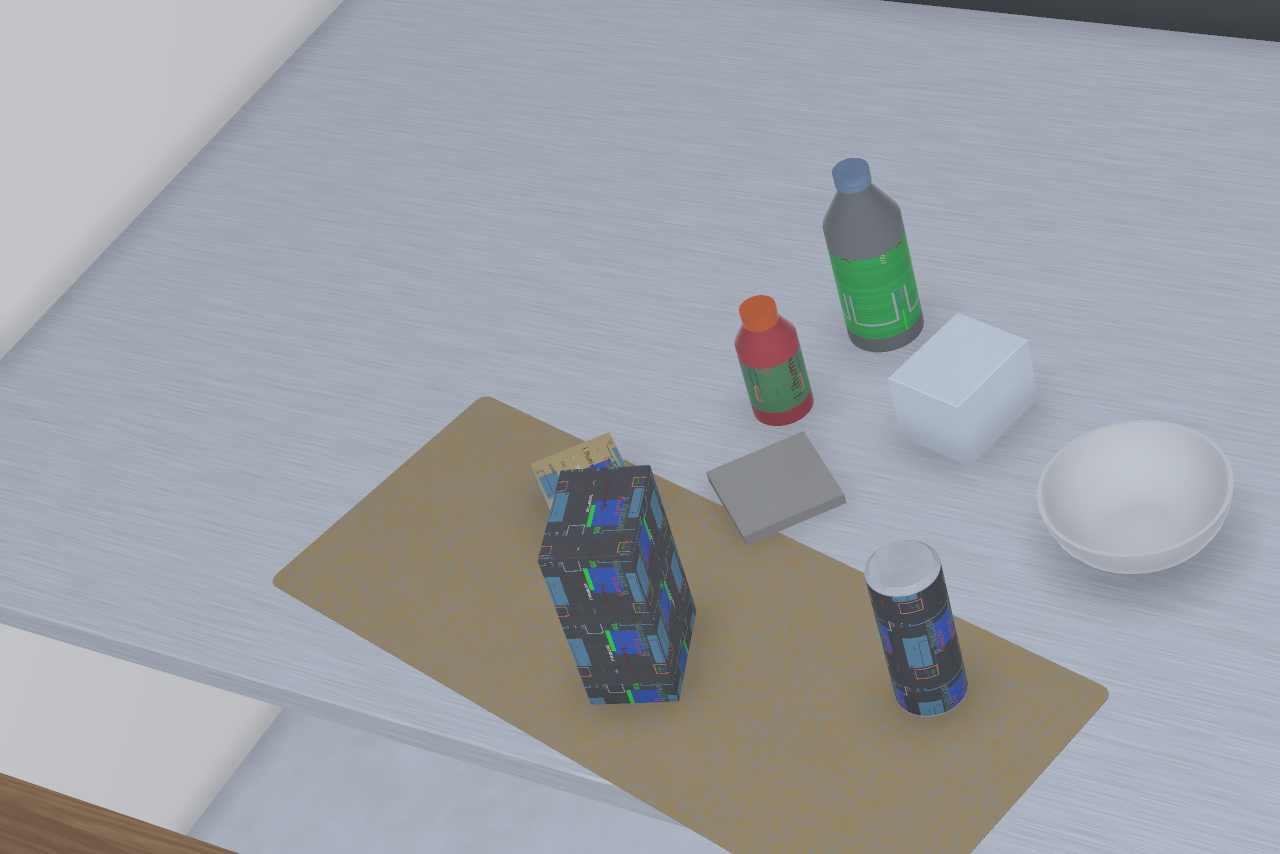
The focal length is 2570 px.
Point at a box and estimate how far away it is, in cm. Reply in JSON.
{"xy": [963, 388], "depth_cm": 198.6}
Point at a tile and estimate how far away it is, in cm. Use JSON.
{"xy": [775, 487], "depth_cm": 203.4}
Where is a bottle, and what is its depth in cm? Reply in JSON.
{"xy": [772, 364], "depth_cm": 205.8}
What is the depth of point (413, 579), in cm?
206.9
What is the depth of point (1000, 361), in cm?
199.8
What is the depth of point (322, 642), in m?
2.04
